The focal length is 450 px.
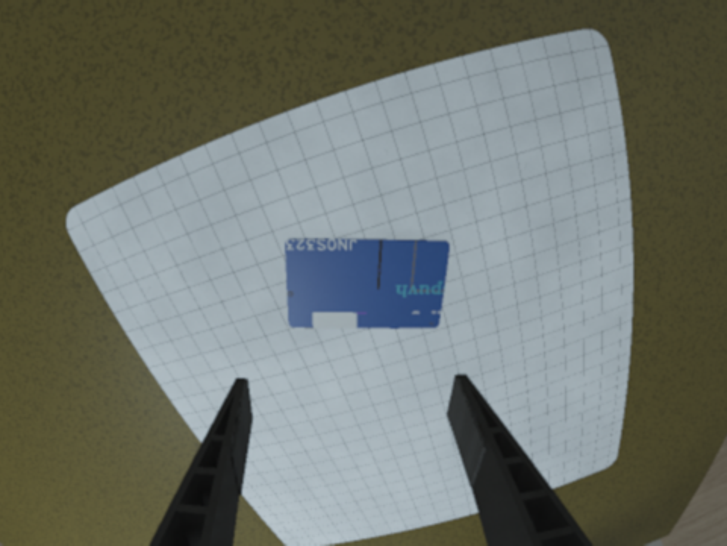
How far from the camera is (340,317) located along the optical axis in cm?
24.7

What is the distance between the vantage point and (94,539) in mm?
366

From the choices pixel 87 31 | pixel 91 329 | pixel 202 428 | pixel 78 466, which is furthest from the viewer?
pixel 78 466

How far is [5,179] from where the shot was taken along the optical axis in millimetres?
196

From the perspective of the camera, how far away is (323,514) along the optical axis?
0.335 metres

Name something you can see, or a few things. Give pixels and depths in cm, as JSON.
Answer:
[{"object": "card", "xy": [365, 282], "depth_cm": 23.8}]

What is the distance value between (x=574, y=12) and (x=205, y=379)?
11.70 inches

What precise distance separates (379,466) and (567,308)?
17.3 cm

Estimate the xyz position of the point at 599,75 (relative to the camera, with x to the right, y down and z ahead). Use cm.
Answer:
(12.3, -10.1, 19.3)

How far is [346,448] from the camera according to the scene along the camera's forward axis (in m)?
0.296

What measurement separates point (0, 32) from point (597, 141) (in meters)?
0.330

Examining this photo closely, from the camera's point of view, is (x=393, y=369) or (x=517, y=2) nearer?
(x=517, y=2)

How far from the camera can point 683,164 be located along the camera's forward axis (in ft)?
0.709

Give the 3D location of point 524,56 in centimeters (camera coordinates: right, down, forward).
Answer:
(8.0, -10.4, 18.9)

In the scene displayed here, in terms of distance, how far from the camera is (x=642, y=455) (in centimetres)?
33.5

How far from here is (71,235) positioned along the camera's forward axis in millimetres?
215

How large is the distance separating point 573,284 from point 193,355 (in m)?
0.233

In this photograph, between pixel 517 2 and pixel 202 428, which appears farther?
pixel 202 428
